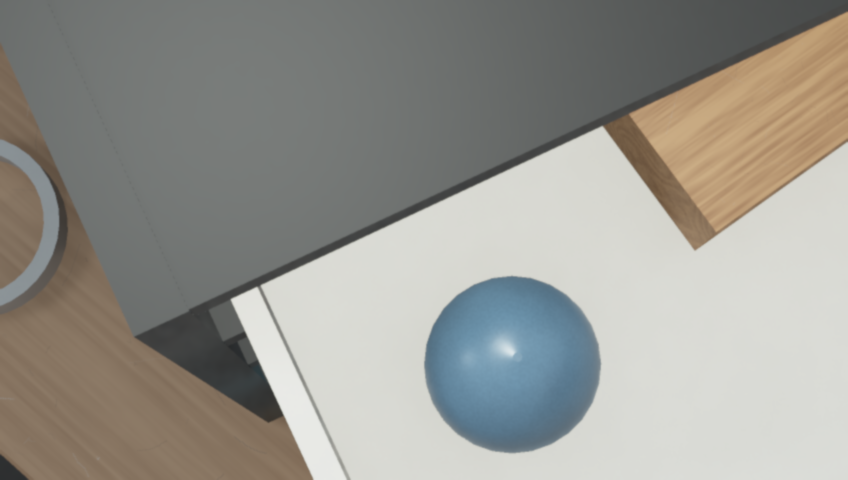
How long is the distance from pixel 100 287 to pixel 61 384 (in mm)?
54

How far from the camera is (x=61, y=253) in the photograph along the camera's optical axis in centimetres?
93.2

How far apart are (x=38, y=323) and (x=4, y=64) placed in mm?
139

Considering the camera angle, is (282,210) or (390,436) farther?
(390,436)

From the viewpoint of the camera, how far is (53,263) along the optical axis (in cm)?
92.3

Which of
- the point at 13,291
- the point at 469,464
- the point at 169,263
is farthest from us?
the point at 13,291

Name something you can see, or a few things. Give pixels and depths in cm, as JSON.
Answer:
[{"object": "ball", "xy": [512, 364], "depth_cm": 50.4}]

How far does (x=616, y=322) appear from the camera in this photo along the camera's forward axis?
0.558 metres

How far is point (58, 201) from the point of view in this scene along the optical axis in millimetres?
923

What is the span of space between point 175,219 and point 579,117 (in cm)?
11.0

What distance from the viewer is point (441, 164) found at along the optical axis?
1.565ft

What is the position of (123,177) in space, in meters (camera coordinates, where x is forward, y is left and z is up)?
(0.475, 0.079, 0.016)

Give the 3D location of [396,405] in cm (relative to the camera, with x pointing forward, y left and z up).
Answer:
(55.3, 0.8, -5.1)

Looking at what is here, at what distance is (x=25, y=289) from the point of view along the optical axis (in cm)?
91.0

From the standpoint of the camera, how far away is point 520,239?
0.561 meters

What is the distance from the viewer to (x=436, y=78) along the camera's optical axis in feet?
1.576

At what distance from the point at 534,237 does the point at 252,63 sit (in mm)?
123

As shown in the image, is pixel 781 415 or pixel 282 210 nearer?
pixel 282 210
